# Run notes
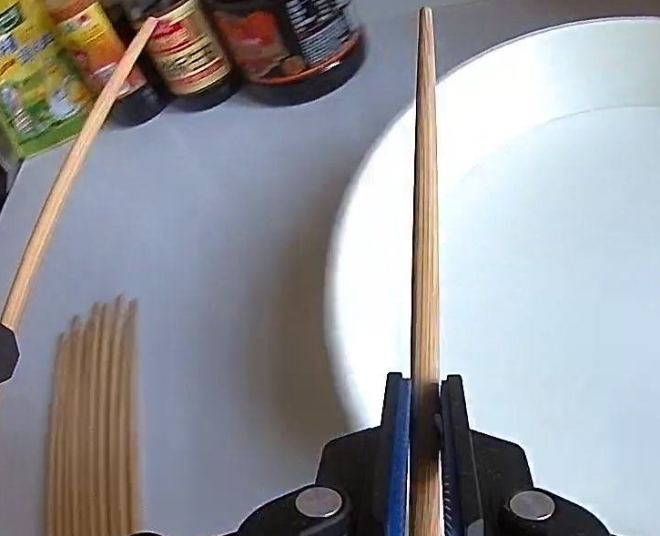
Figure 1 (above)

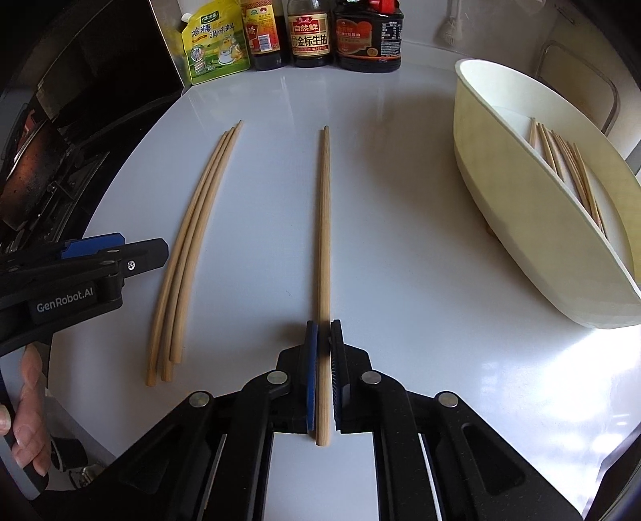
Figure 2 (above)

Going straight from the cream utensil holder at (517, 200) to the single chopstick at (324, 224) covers 12 cm.
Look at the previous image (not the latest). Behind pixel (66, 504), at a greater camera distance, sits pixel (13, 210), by 20 cm.
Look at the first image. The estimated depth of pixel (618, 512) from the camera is 18 cm.
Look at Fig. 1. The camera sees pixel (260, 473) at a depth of 27 cm.
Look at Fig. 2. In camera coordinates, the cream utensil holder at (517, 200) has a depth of 10 cm.
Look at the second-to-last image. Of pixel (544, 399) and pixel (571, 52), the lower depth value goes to pixel (544, 399).
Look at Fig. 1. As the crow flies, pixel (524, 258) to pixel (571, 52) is 12 cm.
